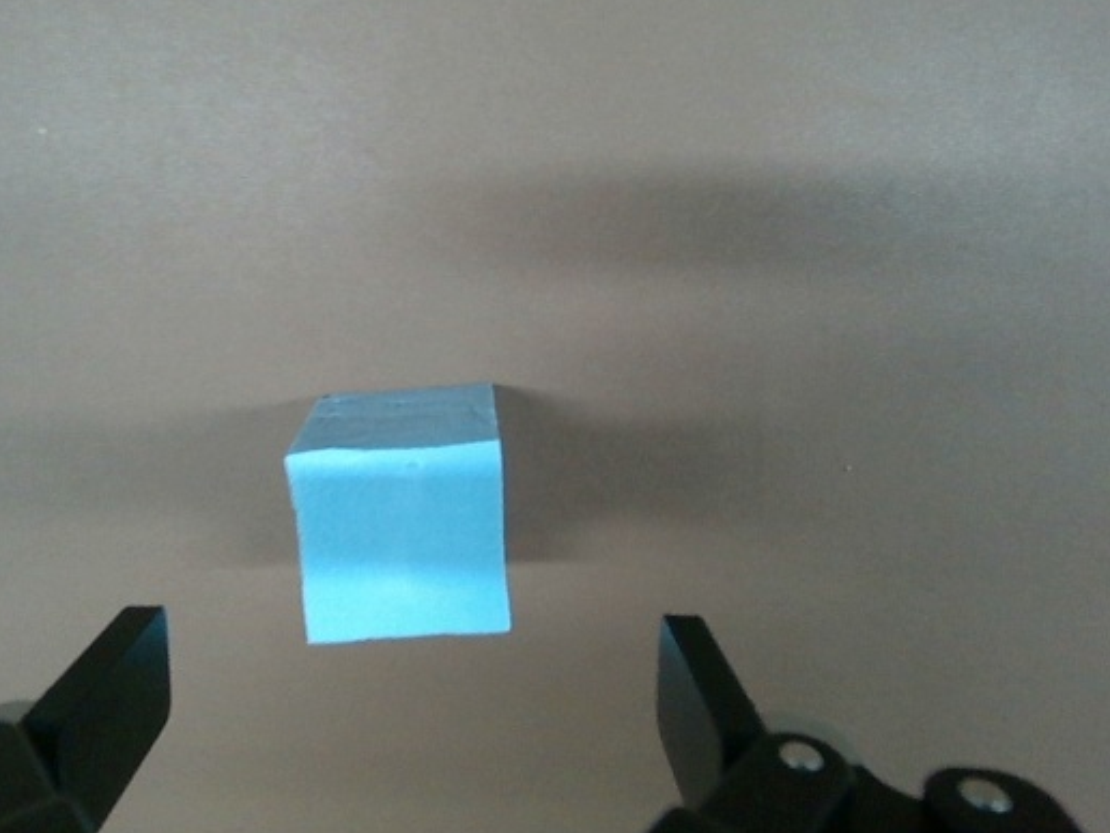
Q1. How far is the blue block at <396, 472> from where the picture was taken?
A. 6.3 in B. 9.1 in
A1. B. 9.1 in

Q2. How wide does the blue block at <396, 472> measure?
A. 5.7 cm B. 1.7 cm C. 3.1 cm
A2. A. 5.7 cm

